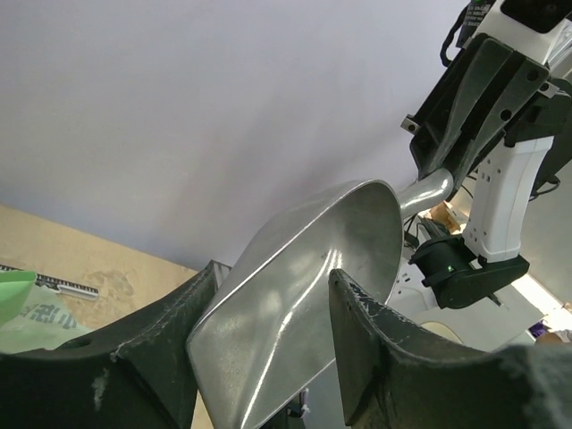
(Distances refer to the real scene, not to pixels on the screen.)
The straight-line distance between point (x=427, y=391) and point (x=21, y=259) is 59.6 cm.
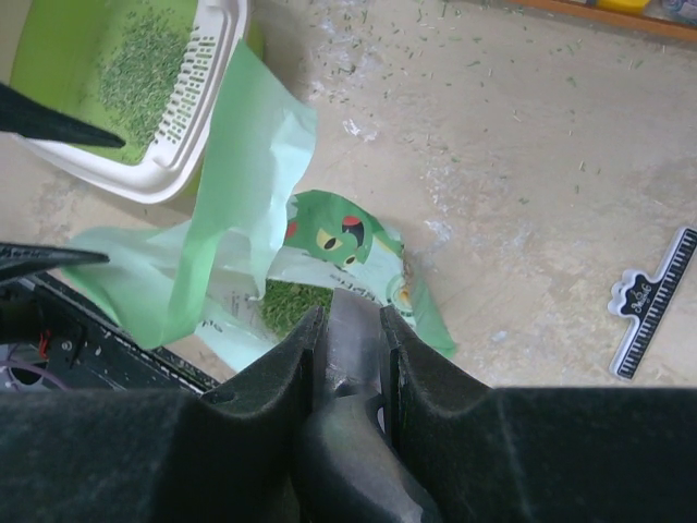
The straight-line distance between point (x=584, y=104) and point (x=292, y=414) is 47.6 cm.
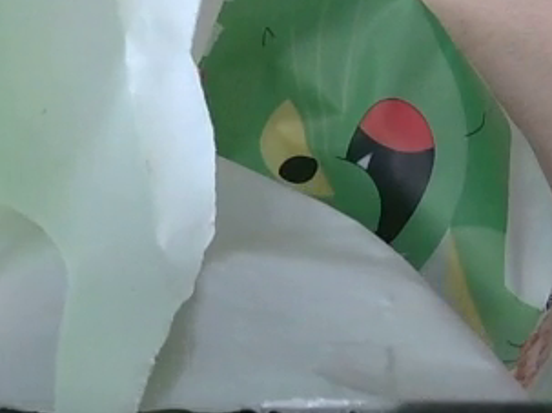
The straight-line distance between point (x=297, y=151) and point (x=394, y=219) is 2.7 cm.
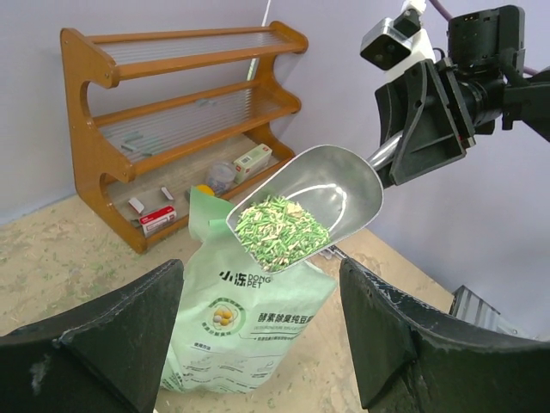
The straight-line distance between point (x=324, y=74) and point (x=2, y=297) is 72.9 cm.
